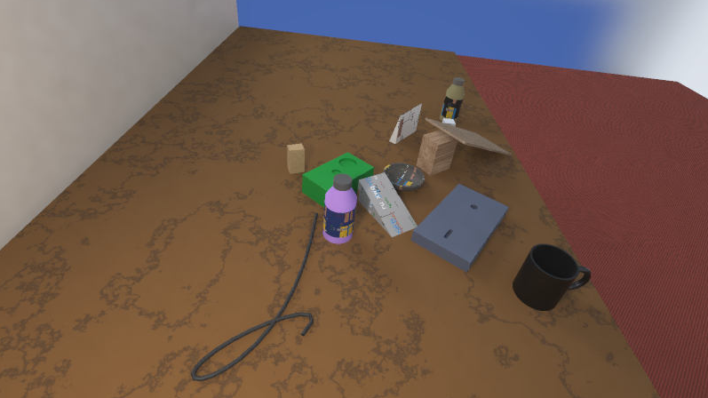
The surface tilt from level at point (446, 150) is 90°.
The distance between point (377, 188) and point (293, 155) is 18.9 cm.
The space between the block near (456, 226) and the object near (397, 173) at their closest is 5.8 cm.
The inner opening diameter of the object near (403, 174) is 8.2 cm.
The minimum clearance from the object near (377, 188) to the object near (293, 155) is 13.7 cm.
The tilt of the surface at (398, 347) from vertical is 90°.
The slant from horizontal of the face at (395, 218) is 21°.
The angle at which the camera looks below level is 39°.
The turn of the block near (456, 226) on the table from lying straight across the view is 52°.
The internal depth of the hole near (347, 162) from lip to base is 0.6 cm.
